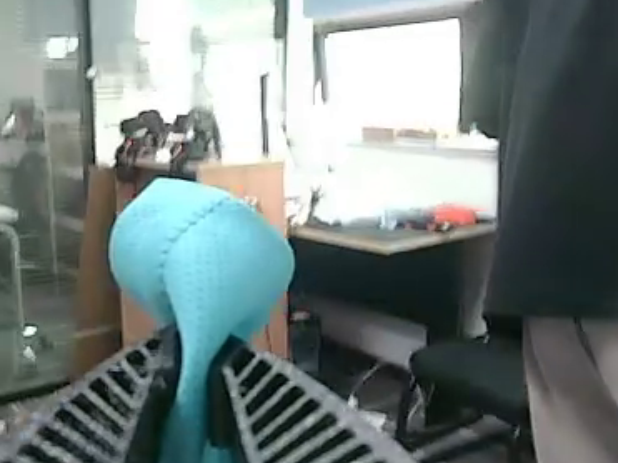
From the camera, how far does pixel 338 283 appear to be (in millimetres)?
2929

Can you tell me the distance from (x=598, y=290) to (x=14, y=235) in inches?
97.81

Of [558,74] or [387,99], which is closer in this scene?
[558,74]

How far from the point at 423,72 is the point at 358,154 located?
389 millimetres

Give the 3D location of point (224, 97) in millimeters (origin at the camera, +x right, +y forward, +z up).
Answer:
(-363, 3203, 574)

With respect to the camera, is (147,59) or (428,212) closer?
(428,212)

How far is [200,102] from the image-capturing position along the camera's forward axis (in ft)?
10.388

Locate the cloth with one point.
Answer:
(199, 250)

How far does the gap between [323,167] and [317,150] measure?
0.082m

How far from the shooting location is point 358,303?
9.394 ft

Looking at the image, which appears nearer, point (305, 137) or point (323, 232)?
point (323, 232)

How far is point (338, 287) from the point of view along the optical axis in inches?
115.40

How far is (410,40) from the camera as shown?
114.09 inches

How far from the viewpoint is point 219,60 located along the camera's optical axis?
3173 millimetres

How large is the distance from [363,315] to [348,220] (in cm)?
40.7

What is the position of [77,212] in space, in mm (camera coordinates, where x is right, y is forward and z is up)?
(-912, 2919, 75)

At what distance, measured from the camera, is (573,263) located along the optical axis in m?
0.744

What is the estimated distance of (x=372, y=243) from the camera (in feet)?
7.466
